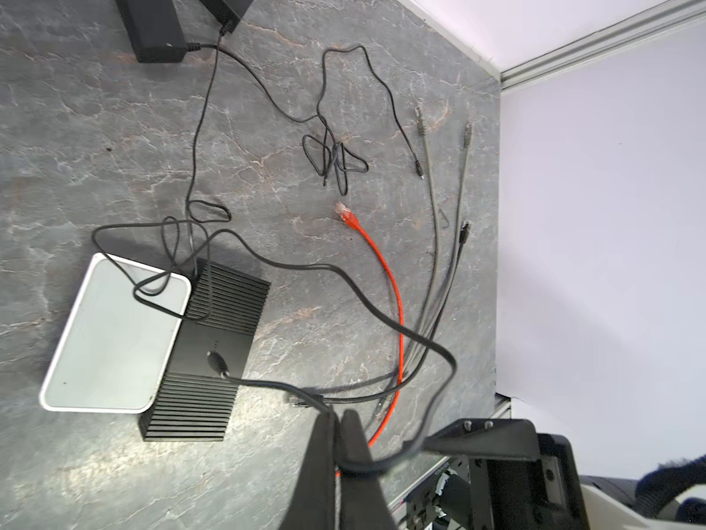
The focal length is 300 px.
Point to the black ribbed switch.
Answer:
[240, 299]

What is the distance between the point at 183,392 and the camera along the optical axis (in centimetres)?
23.8

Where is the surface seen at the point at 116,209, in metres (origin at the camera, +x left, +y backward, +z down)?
(0.187, -0.221, -0.041)

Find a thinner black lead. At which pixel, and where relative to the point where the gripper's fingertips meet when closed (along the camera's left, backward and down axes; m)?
[197,138], offset (0.134, -0.164, -0.157)

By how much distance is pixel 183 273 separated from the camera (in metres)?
0.256

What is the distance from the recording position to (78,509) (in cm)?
21.4

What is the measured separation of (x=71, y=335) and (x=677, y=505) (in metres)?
0.411

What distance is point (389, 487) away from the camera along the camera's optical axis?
0.471 m

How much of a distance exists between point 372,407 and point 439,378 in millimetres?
172

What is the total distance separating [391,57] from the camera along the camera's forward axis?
16.97 inches

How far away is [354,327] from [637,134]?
632 millimetres

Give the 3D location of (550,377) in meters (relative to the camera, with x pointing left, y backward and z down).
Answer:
(-0.441, -0.715, 0.237)

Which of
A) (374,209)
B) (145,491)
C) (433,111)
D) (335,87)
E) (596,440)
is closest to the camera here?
(145,491)

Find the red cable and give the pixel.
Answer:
[388,274]

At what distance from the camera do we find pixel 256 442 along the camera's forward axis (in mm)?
313

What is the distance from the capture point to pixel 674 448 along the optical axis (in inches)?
23.42

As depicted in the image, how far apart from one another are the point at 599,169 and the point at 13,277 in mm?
860

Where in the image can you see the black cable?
[363, 297]

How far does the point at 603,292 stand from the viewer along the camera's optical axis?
2.092 ft

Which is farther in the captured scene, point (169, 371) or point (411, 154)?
point (411, 154)

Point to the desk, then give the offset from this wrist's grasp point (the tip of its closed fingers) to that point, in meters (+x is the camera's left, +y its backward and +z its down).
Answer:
[17,138], offset (0.218, -0.088, -0.129)

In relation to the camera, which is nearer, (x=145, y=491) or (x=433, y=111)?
(x=145, y=491)

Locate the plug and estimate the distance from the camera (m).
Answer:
(215, 363), 0.255 m
